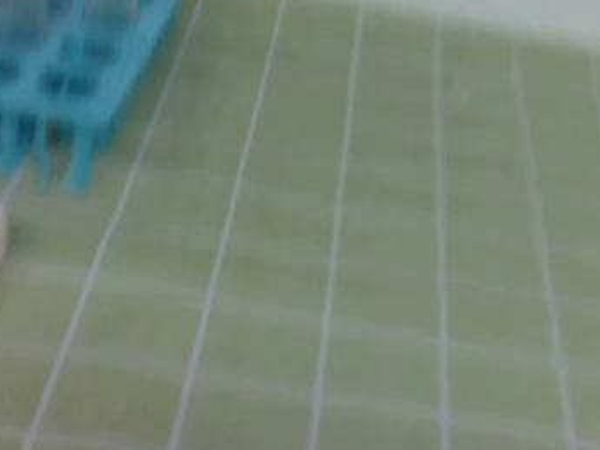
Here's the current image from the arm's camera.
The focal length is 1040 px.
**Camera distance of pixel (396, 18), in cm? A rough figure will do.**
approx. 63 cm

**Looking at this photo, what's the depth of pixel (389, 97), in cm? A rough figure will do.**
approx. 56 cm

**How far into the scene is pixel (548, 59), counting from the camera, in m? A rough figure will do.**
approx. 0.62 m

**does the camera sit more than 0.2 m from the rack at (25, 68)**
yes

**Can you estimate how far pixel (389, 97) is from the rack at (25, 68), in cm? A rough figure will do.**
approx. 20 cm

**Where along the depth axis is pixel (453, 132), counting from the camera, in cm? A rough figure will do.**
approx. 54 cm

